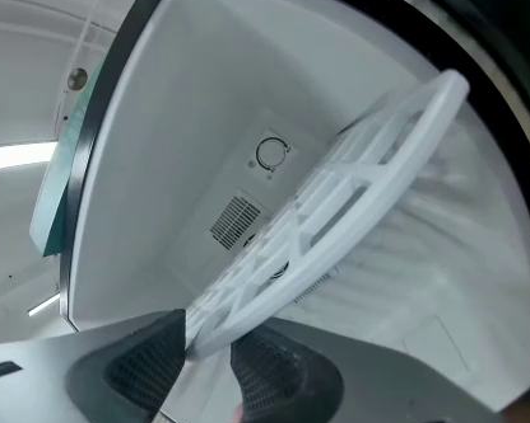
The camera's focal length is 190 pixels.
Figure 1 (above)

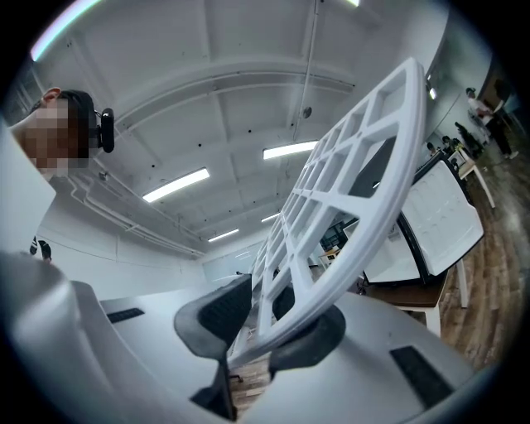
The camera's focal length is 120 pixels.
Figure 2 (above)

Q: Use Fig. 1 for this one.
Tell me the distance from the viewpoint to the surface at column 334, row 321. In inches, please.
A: About 12.6 in
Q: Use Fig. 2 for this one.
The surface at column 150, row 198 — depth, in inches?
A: About 66.5 in
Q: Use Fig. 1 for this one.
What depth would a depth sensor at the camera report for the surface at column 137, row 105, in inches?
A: About 3.4 in
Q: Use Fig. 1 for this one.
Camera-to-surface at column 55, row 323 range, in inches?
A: About 87.8 in
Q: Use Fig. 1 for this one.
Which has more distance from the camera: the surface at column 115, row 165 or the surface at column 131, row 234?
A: The surface at column 131, row 234
